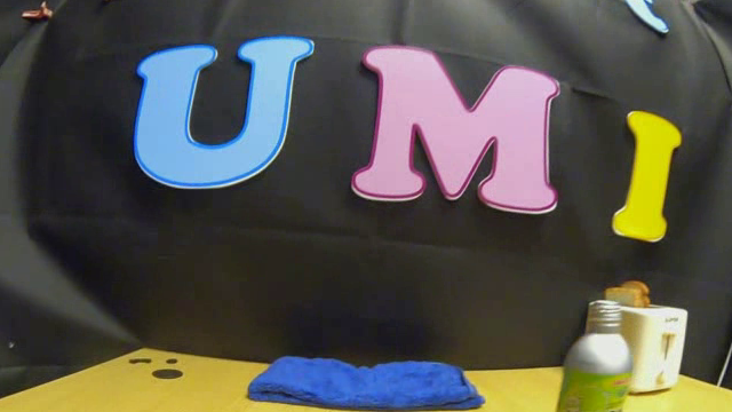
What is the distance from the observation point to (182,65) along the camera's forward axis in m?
0.58

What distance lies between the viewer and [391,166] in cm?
58.2

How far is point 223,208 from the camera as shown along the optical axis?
574 millimetres

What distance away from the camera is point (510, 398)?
0.43 m

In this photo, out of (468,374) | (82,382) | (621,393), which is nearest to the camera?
(621,393)

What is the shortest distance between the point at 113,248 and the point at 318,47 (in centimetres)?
55.7

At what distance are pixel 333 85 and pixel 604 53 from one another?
0.59m

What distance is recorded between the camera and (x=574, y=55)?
61.5 cm

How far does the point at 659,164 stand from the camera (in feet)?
1.82

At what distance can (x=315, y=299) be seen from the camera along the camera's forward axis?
1.882 ft

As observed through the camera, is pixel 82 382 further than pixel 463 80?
No

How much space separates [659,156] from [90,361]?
126.0cm

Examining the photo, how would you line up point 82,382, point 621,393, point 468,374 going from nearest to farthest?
1. point 621,393
2. point 82,382
3. point 468,374

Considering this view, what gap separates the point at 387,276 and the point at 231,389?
32.2 cm

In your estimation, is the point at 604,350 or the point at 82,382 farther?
the point at 82,382

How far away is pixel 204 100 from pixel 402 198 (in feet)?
1.31

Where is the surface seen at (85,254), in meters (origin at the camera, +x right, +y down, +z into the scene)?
(-0.546, 0.070, 0.546)

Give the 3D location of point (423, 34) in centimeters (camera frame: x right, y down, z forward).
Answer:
(10.3, -37.7, 61.7)

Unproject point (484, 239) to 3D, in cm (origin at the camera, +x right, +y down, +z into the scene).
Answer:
(19.7, 5.9, 57.9)

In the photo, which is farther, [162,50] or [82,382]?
[162,50]

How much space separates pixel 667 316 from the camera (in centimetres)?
38.8

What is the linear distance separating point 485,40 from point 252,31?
43.8 cm

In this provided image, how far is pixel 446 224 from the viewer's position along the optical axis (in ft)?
1.90
